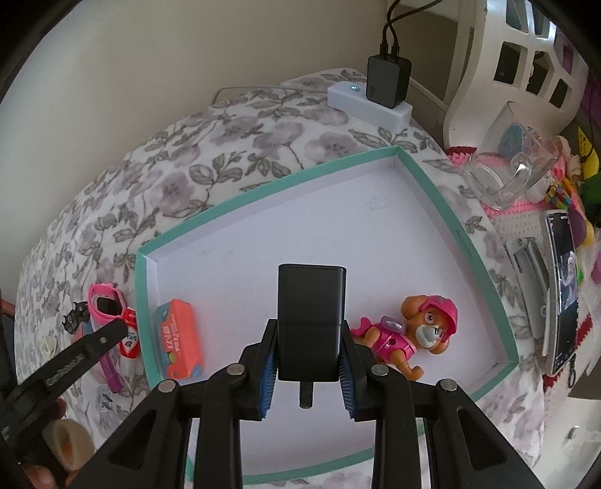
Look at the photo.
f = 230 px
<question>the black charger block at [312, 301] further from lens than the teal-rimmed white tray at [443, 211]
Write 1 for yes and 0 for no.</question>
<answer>0</answer>
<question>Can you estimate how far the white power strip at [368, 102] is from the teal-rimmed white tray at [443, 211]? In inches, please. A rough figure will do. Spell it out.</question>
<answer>seven inches</answer>
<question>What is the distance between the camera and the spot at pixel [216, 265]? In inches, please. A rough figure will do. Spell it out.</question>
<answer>eight inches</answer>
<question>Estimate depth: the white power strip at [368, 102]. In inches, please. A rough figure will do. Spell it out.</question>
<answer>nine inches</answer>
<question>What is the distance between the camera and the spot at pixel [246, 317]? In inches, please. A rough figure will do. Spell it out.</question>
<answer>seven inches</answer>
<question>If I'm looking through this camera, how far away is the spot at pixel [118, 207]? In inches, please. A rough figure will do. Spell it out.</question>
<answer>ten inches</answer>
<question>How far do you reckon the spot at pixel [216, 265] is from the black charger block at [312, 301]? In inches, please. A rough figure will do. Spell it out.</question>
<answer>six inches</answer>
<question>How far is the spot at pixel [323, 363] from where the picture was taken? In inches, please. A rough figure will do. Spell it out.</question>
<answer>four inches</answer>
